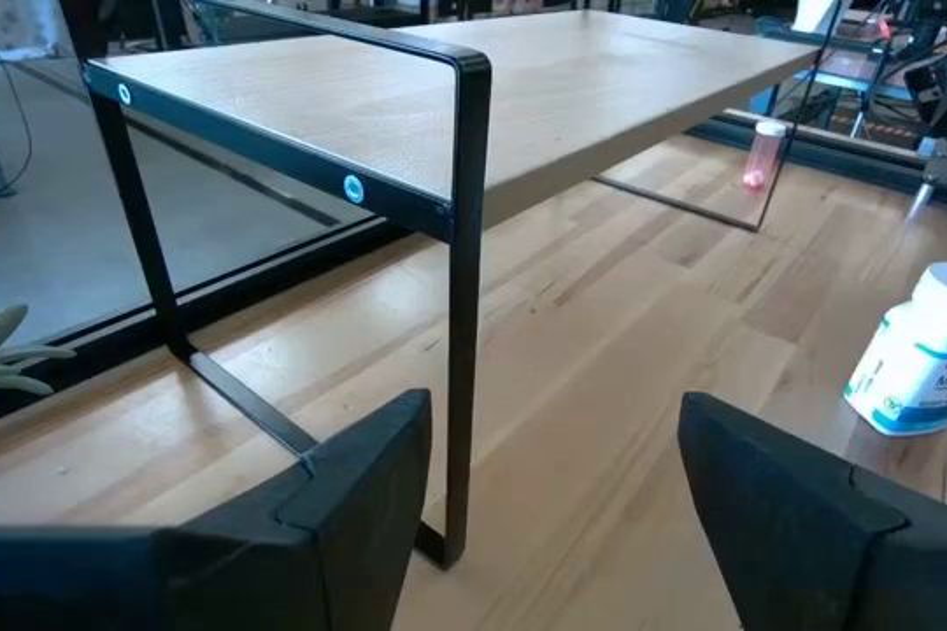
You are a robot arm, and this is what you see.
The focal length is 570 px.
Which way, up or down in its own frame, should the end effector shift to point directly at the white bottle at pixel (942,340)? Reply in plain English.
For pointing at the white bottle at pixel (942,340), the required vertical shift in the gripper's own frame is down.
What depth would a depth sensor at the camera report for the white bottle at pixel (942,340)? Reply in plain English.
Relative to the camera, the white bottle at pixel (942,340) sits at a depth of 25.7 cm.
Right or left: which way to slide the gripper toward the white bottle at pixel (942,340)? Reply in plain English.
The white bottle at pixel (942,340) lies to the gripper's right.
